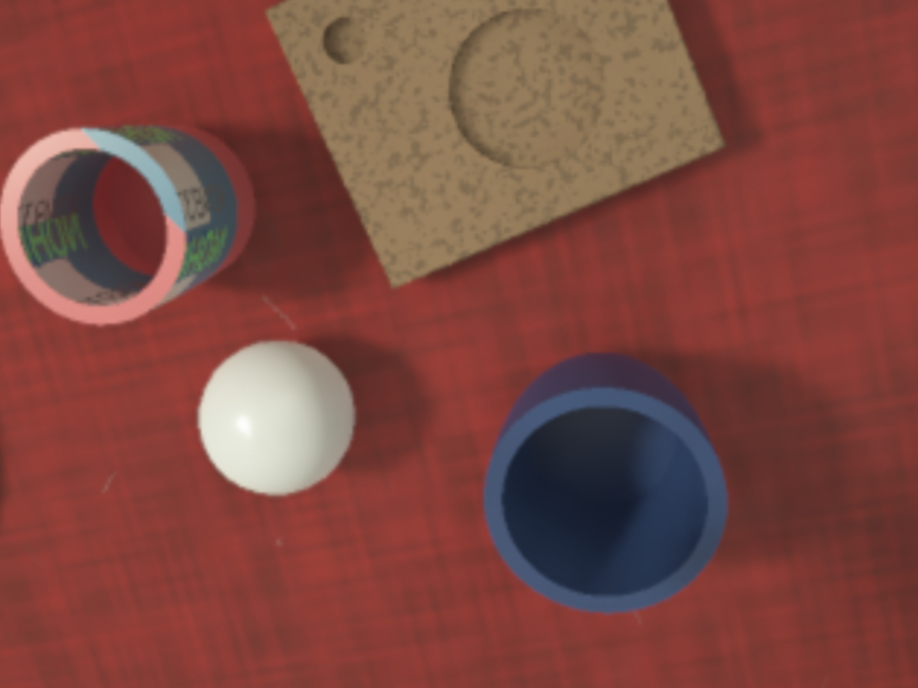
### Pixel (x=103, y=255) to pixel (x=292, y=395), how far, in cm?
6.9

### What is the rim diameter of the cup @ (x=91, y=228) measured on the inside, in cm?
3.9

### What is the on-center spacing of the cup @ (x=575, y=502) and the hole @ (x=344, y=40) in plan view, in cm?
13.1

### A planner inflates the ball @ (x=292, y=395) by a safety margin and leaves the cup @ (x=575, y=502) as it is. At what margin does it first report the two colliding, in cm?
4.1

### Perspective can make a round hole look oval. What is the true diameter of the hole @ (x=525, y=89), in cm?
4.0

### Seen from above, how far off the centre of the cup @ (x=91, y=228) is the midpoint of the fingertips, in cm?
11.0

